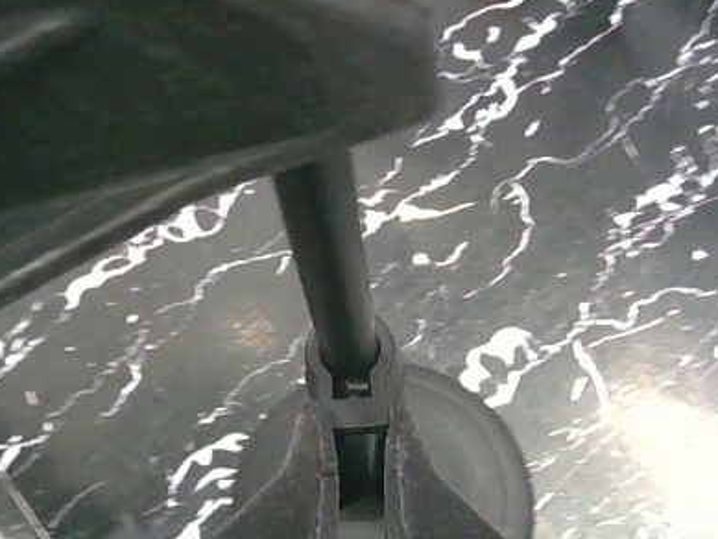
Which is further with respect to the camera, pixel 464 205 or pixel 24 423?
pixel 464 205

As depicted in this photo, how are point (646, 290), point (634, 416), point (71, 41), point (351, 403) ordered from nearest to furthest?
point (71, 41)
point (351, 403)
point (634, 416)
point (646, 290)

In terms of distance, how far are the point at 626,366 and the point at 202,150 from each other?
26.2cm

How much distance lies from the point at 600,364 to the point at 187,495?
0.179m

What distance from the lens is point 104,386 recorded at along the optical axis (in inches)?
12.26

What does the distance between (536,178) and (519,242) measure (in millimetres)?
38

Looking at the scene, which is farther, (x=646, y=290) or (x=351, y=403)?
(x=646, y=290)

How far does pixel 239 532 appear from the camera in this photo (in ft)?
0.276

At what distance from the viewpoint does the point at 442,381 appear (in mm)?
297

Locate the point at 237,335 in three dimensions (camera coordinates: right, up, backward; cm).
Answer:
(-5.4, -2.9, -32.0)

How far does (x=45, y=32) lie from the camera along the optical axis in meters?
0.064

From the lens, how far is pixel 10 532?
0.285m

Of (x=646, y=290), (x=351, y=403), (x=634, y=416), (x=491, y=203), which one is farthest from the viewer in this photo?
(x=491, y=203)

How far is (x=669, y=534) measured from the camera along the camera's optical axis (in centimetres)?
26.3

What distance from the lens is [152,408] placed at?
0.999 feet

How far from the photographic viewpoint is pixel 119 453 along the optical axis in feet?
0.968

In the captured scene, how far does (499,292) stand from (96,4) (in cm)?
27.5

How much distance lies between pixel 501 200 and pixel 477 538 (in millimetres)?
279

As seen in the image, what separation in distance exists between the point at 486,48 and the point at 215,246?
0.183 meters

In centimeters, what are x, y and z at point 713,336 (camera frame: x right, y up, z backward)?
(15.2, -2.9, -30.4)

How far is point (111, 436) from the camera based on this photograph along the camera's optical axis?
0.299 meters

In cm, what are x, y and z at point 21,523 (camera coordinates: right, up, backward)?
(-13.7, -10.3, -28.6)
